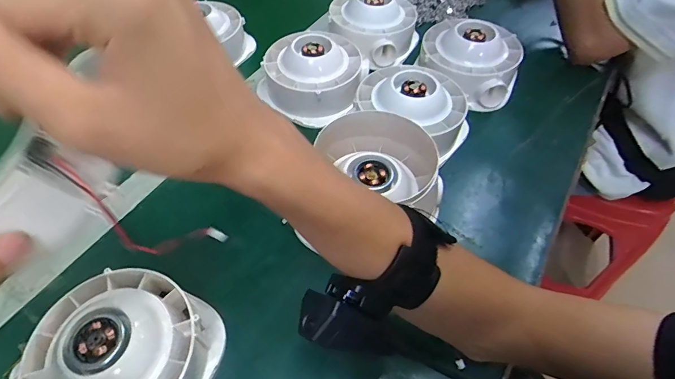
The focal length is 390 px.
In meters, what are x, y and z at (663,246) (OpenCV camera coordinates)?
(0.936, 0.165, 1.189)

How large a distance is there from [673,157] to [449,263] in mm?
618

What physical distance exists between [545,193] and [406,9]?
0.333 meters

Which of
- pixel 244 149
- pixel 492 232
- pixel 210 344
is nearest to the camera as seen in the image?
pixel 244 149

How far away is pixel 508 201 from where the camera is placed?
1.466 feet

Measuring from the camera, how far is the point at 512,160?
1.601 ft

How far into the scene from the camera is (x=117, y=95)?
131 mm

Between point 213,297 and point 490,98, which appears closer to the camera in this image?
point 213,297

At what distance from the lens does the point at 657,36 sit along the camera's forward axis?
19.59 inches

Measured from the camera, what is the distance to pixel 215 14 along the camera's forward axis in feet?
1.878

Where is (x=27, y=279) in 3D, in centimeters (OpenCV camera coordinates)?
(-30.9, 9.0, 37.4)

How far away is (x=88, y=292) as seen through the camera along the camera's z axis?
320 millimetres

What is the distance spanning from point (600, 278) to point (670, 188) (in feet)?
1.222

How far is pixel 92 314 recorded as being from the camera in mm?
283

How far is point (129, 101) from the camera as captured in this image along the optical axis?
13.3cm

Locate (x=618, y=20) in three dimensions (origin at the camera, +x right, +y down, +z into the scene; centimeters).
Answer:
(34.1, -20.6, 49.6)

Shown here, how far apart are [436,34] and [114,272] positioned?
487 millimetres

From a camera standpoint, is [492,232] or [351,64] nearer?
[492,232]

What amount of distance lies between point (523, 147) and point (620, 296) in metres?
1.054

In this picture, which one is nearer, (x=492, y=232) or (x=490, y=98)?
(x=492, y=232)

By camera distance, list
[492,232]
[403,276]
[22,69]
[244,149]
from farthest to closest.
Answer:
[492,232] → [403,276] → [244,149] → [22,69]

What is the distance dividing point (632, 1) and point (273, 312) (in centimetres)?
54.9

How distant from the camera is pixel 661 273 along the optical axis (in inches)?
48.33
